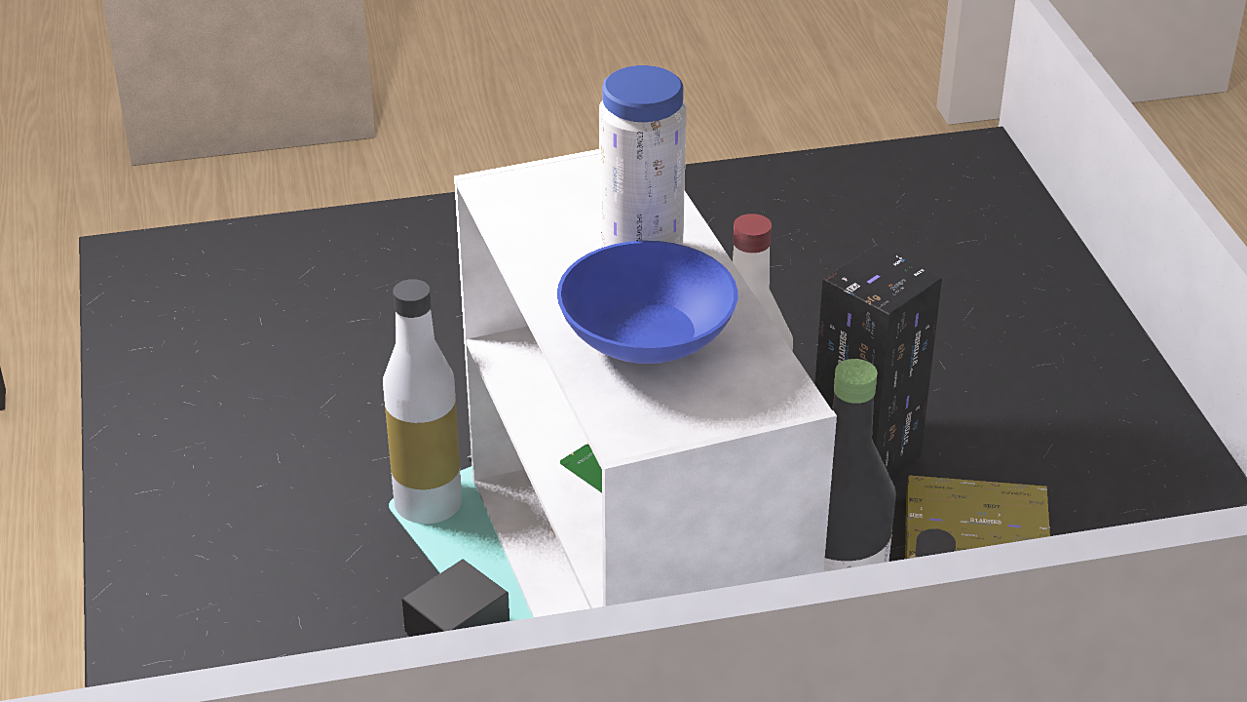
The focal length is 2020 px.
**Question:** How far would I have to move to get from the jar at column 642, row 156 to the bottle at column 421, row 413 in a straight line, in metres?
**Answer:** 0.37 m.

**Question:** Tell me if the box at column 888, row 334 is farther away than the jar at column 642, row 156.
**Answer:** Yes.

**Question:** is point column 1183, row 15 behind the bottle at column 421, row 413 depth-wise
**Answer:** Yes.

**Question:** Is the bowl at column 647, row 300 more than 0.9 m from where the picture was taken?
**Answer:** Yes.

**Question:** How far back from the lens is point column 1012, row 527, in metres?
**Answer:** 1.73 m.

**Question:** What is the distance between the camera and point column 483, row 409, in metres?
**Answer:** 1.76 m.

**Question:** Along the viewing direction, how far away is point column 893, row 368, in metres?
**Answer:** 1.72 m.

